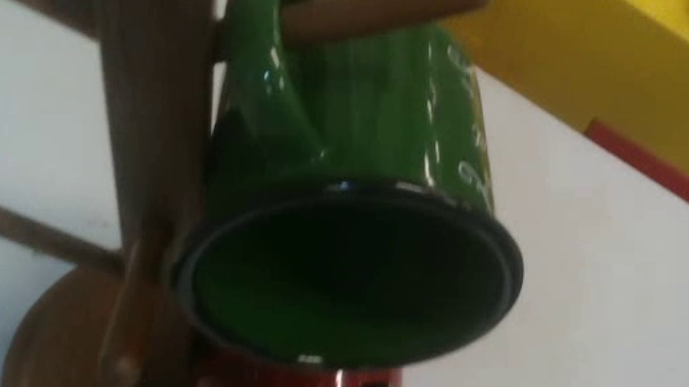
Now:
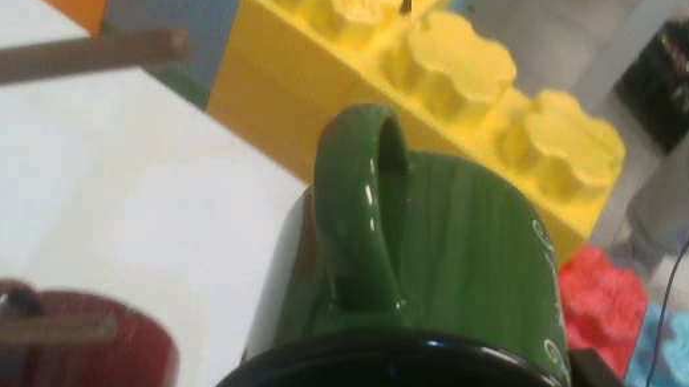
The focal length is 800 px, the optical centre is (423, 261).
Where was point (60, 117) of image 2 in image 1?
hidden
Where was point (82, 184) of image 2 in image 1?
hidden
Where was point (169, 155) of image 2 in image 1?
hidden
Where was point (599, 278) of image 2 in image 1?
out of view
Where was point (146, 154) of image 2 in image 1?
hidden
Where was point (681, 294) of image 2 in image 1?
out of view
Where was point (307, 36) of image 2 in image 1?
out of view
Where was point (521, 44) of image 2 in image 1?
out of view
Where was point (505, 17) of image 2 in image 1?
out of view
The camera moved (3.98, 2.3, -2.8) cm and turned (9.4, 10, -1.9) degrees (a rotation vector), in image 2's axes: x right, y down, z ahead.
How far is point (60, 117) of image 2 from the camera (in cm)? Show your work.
Same point in image 1: hidden, so can't triangulate
Depth ≈ 53.6 cm
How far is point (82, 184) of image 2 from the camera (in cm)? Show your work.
Same point in image 1: hidden, so can't triangulate
Depth ≈ 51.5 cm
